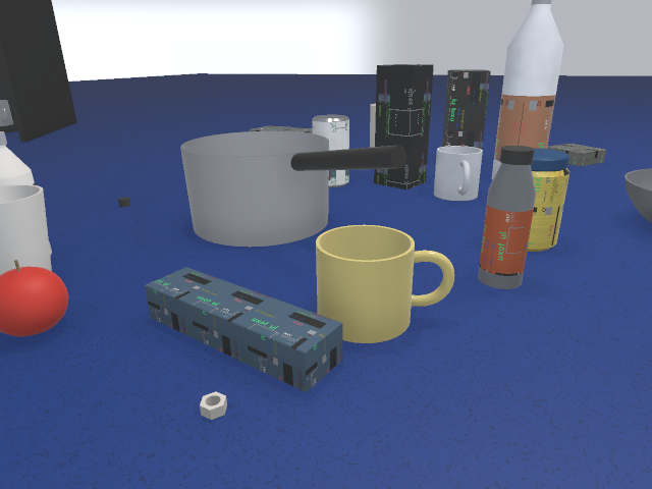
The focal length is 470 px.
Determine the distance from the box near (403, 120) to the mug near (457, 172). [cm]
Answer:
13.1
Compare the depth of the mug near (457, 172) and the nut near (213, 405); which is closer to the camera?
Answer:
nut
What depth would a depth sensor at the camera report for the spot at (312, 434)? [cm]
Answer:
30.0
